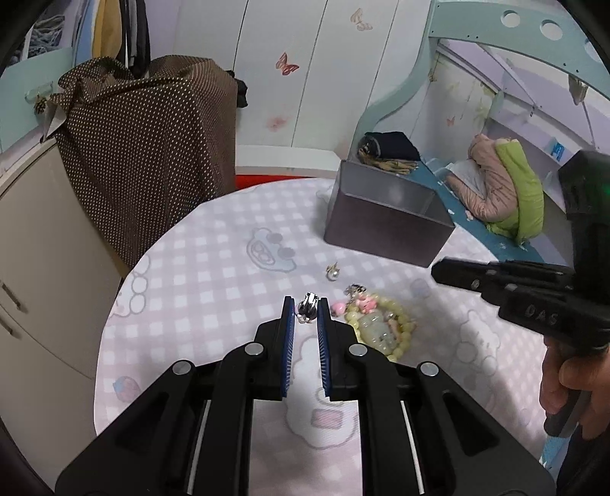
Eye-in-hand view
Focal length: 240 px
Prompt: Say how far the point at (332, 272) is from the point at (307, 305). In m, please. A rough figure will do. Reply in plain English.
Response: Measured point to point, the point at (332, 272) and the point at (307, 305) are 0.10 m apart.

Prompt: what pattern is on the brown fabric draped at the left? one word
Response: Dots

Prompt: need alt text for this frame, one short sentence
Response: A black gripper holds a small shiny silver item above a table with beaded jewelry and an open dark box.

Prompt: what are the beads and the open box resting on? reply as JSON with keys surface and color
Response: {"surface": "cloth-covered table", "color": "pale pink and white"}

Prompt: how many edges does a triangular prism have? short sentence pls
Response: A triangular prism has nine edges.

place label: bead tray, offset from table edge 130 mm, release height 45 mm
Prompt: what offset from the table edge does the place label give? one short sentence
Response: The label gives an offset of 130 mm from the table edge.

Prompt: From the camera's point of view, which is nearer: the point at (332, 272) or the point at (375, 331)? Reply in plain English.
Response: Of the point at (332, 272) and the point at (375, 331), nearest the camera position is the point at (375, 331).

